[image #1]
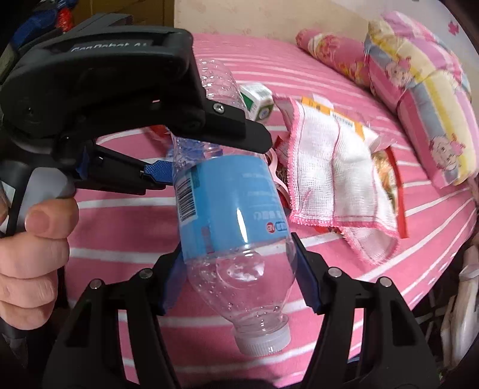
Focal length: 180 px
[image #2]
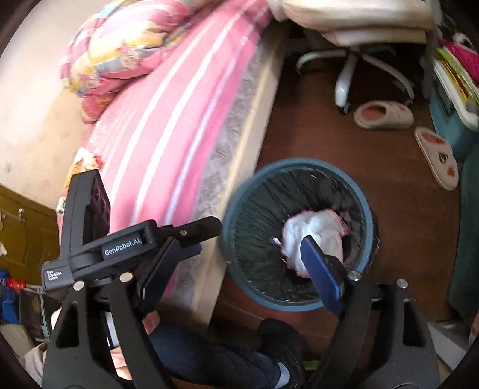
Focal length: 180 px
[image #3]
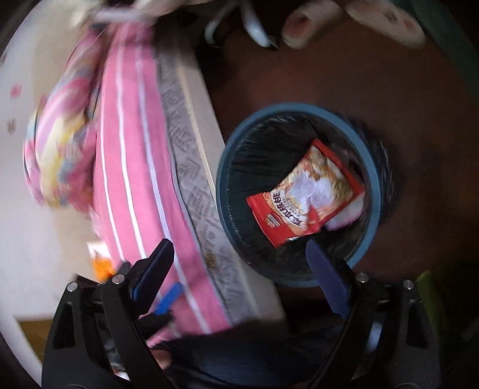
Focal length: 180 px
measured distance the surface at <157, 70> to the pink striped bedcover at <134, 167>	36.5 centimetres
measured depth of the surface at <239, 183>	40.2 centimetres
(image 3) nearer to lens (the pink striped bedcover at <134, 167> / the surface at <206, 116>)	The pink striped bedcover at <134, 167>
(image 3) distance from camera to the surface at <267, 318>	42.6 centimetres
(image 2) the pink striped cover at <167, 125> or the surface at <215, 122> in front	The pink striped cover at <167, 125>
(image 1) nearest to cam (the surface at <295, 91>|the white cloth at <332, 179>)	The white cloth at <332, 179>
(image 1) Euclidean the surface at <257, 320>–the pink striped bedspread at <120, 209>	19.2 centimetres
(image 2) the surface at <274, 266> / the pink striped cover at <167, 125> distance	40.0 centimetres
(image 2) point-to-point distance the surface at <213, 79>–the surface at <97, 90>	67.8 centimetres
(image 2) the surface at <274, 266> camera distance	41.9 centimetres
